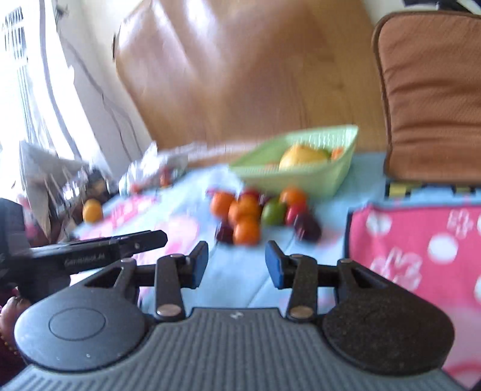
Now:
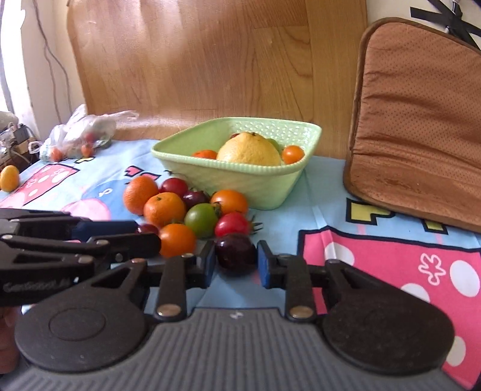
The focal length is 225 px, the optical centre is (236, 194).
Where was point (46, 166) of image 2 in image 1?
[126, 198]
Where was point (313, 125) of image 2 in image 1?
[352, 126]
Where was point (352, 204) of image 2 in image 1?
[391, 184]
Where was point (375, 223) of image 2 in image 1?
[409, 194]
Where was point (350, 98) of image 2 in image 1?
[379, 97]
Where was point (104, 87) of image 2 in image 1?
[168, 125]
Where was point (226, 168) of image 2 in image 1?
[287, 173]
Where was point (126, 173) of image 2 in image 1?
[207, 192]
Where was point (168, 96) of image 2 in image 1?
[229, 125]
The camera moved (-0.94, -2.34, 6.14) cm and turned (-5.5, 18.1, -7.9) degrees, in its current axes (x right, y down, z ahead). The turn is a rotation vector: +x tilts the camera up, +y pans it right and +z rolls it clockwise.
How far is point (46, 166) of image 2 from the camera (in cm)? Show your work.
Match in image 1: (126, 198)
Lens distortion: too large to triangulate
Depth by eye ≈ 40.6 cm
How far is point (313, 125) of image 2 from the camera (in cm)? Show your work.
Match in image 1: (352, 126)
Lens distortion: too large to triangulate
Depth by eye ≈ 27.4 cm
